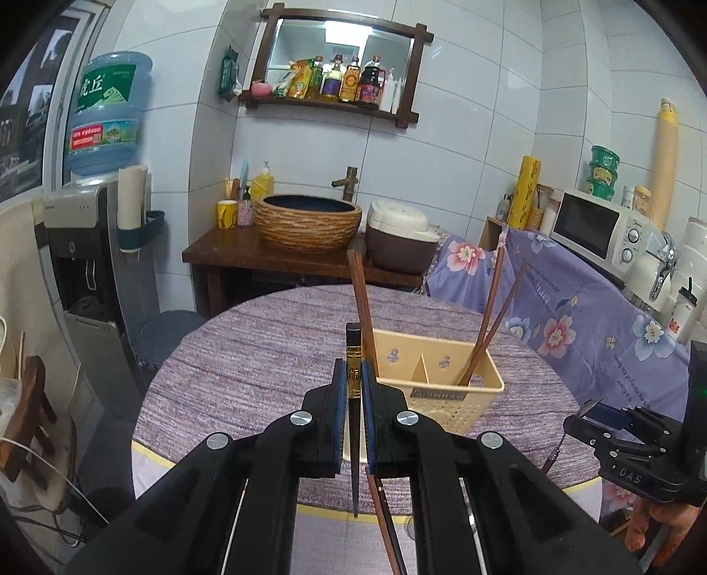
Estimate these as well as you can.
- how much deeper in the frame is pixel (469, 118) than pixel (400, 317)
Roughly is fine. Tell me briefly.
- About 407 mm.
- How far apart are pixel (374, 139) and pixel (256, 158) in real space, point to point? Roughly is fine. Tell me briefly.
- Looks like 523 mm.
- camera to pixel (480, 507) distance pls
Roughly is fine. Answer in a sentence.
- It's 47 mm away.
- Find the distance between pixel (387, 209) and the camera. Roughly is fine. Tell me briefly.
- About 784 mm.
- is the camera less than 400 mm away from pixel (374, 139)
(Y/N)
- N
